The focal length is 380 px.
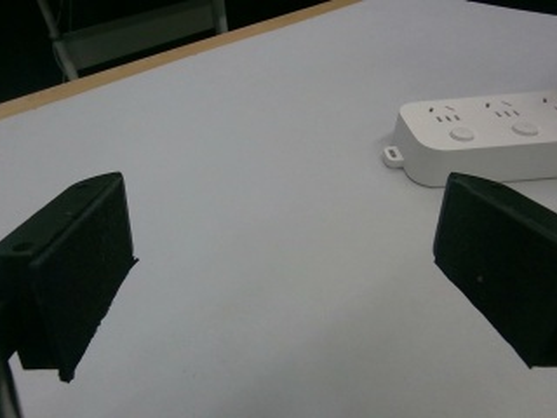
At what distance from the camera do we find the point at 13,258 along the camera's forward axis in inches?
2.44

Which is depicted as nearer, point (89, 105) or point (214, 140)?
point (214, 140)

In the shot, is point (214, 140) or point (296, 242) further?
point (214, 140)

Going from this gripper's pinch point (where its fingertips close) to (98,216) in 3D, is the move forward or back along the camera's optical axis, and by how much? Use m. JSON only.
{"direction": "back", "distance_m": 0.029}

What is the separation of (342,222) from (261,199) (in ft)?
0.20

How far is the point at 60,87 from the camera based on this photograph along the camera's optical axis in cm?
46.4

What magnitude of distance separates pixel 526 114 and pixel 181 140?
0.28 metres

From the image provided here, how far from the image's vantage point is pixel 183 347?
192 millimetres

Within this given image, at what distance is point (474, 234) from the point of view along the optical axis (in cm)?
9.0

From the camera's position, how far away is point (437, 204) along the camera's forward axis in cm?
26.4

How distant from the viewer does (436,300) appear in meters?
0.21

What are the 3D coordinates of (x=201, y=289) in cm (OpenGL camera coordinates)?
(-4.5, -4.7, -21.9)

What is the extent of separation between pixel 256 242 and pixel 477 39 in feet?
1.42

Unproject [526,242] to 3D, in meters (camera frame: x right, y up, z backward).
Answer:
(0.048, -0.007, -0.076)

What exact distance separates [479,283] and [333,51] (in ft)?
1.50

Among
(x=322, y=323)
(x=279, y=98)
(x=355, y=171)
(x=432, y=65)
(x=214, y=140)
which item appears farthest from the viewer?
(x=432, y=65)

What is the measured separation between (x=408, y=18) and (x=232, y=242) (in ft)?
1.66

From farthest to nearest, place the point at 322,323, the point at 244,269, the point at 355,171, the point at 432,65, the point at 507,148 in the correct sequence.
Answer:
the point at 432,65
the point at 355,171
the point at 507,148
the point at 244,269
the point at 322,323

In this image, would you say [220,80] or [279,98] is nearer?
[279,98]

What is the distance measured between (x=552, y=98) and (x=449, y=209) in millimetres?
270

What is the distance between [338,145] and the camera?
0.33m

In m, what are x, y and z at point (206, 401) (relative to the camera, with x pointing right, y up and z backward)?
(-0.033, -0.088, -0.171)

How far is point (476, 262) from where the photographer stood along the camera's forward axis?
0.09m

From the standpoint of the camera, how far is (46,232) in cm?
7.0

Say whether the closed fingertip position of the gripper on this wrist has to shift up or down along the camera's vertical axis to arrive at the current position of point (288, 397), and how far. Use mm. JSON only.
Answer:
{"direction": "down", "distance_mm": 84}

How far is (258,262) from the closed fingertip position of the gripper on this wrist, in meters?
0.12

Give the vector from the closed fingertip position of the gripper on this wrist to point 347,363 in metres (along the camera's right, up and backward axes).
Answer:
(0.029, -0.072, -0.070)
